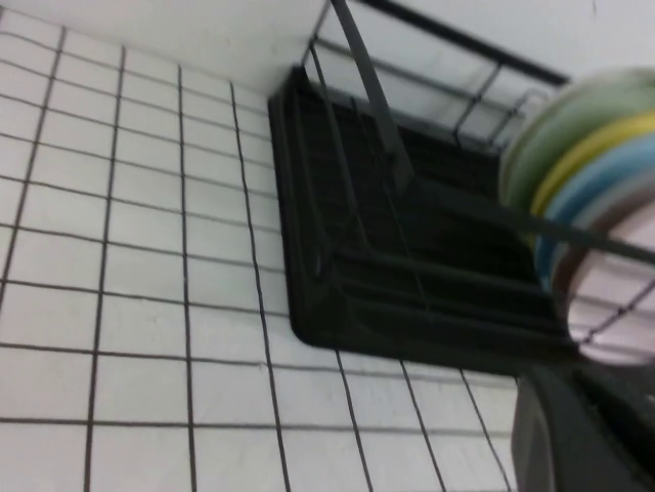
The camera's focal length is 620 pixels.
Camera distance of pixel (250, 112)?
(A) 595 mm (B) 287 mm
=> (A) 595 mm
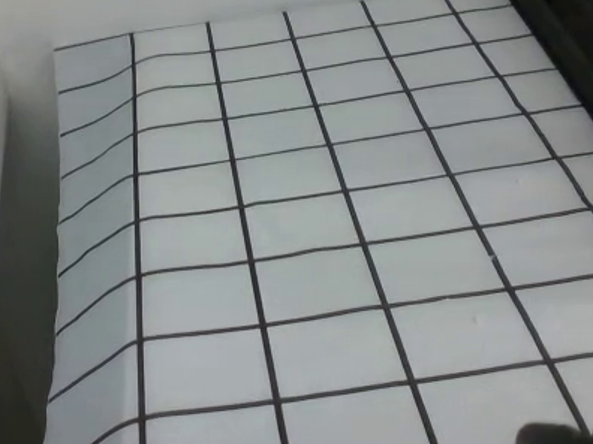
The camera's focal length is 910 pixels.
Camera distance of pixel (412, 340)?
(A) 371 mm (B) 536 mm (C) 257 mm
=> (A) 371 mm
